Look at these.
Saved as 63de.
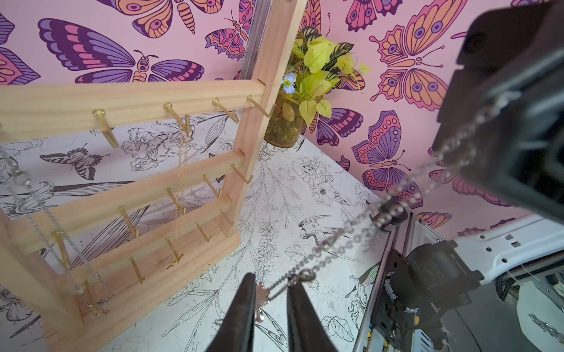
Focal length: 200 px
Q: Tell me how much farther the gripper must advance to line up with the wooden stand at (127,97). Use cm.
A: 7.1
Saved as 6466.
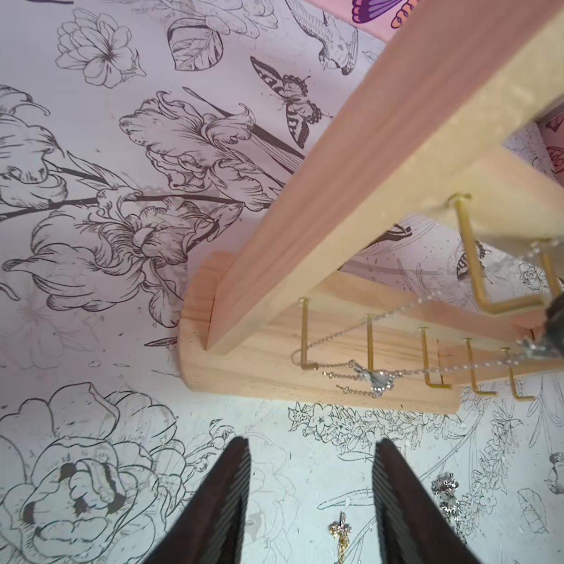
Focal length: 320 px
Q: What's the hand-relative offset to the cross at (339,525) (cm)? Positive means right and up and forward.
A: 1.7, -14.9, 5.8
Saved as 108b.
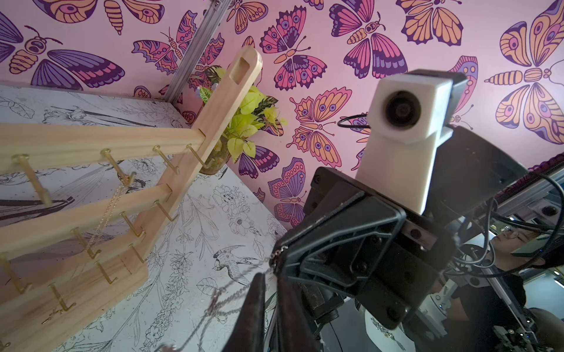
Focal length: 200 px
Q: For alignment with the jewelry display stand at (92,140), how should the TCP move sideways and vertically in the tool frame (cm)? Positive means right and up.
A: -12.2, 4.6
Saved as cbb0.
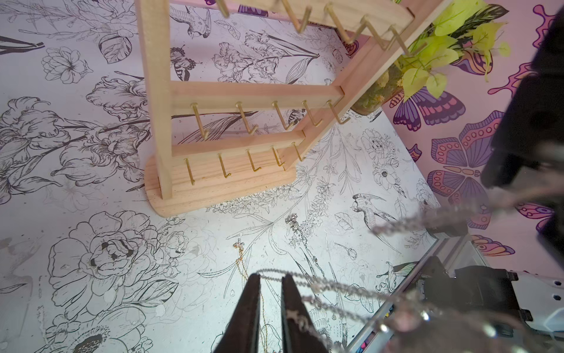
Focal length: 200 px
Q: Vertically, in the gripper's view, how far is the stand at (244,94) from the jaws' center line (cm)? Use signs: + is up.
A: 6.6
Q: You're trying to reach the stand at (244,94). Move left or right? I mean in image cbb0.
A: left
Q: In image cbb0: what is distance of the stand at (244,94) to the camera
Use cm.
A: 17.7
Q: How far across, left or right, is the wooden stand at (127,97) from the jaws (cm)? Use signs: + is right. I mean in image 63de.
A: -9.2
